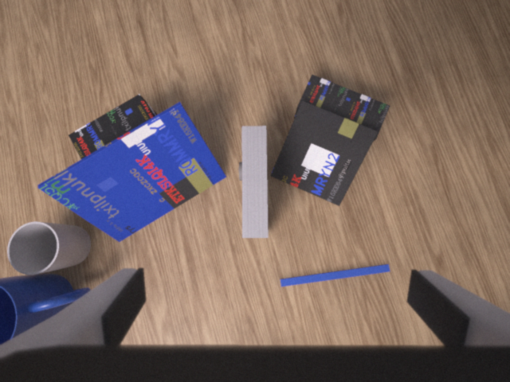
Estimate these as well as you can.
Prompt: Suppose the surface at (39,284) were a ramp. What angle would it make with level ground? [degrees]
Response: 87°

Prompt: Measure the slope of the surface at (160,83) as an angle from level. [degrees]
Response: 0°

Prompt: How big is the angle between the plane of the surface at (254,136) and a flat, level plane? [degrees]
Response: 0°

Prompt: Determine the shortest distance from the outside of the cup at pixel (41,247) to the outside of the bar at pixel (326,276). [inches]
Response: 9.6 inches

